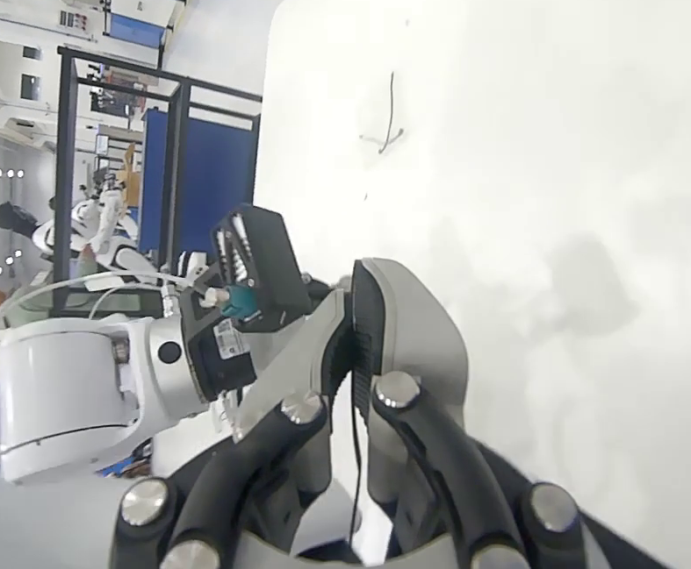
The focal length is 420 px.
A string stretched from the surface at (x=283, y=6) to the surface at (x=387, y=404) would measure 96 cm.
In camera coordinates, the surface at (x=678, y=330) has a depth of 25 cm.
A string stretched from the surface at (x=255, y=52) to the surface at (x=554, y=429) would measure 315 cm.
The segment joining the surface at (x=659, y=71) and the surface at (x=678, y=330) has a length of 16 cm.
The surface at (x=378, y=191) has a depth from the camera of 52 cm.
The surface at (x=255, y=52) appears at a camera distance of 285 cm.
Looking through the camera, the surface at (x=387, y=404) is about 8 cm away.
